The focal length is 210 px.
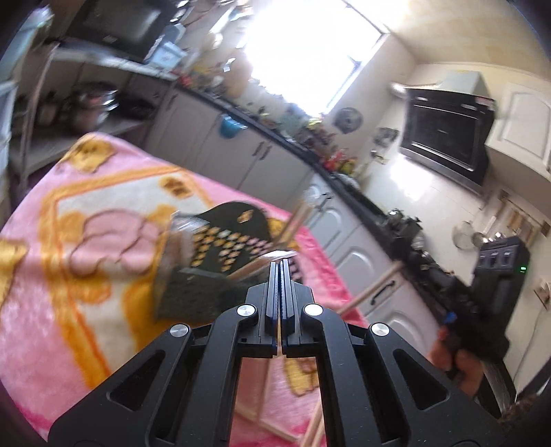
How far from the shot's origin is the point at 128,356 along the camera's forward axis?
15.3 cm

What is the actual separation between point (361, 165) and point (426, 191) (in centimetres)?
73.1

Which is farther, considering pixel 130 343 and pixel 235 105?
pixel 235 105

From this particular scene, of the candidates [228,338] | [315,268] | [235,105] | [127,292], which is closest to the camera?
[228,338]

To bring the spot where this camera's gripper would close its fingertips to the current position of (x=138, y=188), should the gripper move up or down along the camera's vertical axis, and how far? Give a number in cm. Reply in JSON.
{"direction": "up", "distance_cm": 10.2}

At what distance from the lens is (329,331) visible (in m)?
0.064

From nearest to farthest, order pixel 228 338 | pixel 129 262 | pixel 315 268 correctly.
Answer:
1. pixel 228 338
2. pixel 129 262
3. pixel 315 268

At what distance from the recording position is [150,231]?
12.76 inches

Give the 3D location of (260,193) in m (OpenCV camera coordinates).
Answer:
(-0.119, -0.207, 1.693)

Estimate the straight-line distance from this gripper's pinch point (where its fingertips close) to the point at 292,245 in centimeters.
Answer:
48.8

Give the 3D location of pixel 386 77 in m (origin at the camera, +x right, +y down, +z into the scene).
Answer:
(1.264, -1.616, 1.757)

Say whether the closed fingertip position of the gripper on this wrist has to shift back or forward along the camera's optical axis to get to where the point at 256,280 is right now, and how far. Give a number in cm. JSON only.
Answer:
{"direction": "forward", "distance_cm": 11.1}

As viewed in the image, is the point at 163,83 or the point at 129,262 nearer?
the point at 129,262

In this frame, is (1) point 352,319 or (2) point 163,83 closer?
(1) point 352,319

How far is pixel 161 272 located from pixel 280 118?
1.998m

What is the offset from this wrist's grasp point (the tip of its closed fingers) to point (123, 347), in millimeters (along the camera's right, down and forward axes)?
(-167, 106, 26)

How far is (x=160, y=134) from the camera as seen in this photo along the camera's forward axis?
132.8 cm

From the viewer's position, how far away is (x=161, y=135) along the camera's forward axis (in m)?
1.337

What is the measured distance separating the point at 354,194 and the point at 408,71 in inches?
80.54

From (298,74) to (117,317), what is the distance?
2.306 m

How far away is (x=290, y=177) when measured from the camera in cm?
165.1

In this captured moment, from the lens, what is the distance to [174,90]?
1180 mm

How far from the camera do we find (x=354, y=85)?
70.94 inches

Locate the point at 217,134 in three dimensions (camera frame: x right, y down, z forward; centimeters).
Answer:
(-41.4, -61.4, 140.5)

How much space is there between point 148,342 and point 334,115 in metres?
2.266

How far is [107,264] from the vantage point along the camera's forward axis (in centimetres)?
21.2

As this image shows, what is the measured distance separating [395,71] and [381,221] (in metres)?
1.920
